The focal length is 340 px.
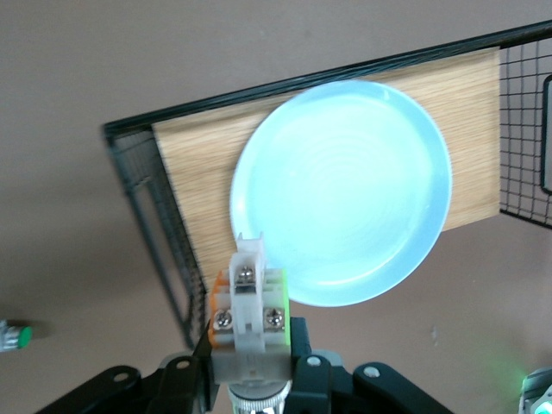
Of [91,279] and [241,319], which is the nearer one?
[241,319]

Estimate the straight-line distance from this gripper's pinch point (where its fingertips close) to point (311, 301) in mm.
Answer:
141

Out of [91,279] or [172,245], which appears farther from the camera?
[91,279]

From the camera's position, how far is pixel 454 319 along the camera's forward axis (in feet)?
1.876

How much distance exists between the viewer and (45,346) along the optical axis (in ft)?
1.433

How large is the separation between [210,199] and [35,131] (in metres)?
0.250

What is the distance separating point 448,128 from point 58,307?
1.615 feet

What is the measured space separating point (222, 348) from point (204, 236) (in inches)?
5.83

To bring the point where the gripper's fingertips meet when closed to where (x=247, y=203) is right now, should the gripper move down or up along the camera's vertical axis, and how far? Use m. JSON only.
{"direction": "up", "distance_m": 0.068}

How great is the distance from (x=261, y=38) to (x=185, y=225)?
0.248 m

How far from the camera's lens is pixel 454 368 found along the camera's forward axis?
0.608 m

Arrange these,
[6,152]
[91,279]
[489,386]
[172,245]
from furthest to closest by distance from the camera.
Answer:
[489,386]
[91,279]
[6,152]
[172,245]

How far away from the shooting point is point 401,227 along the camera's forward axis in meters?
0.305

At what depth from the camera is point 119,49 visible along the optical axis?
358 mm

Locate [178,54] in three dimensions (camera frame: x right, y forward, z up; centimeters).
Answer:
(-11.2, 37.1, 17.4)

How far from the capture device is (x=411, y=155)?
0.283m

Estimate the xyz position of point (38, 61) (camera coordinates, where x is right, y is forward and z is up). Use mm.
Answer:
(-251, 347, 156)

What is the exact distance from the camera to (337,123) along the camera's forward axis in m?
0.261

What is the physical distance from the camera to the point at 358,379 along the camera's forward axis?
10.7cm

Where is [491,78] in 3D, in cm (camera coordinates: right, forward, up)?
(18.1, 28.2, 11.2)

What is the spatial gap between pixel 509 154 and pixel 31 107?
0.624 meters

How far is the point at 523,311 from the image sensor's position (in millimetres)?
600

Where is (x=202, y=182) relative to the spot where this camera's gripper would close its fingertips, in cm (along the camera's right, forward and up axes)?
(-4.8, 9.2, 8.4)

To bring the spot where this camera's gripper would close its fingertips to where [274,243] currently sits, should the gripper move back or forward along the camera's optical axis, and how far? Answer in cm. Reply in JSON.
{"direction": "forward", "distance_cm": 11.9}

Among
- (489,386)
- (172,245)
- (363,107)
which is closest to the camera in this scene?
(363,107)

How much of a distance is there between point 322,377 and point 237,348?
0.035m

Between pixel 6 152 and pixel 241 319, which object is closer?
pixel 241 319
